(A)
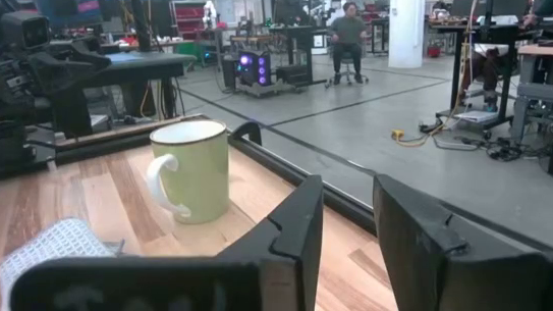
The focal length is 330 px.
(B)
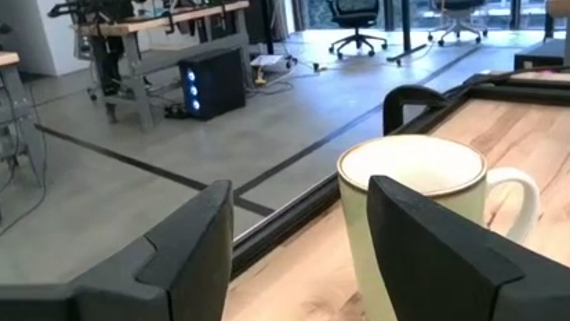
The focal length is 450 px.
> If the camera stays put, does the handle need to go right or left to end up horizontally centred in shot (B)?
Left
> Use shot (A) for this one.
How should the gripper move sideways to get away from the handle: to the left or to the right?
Right
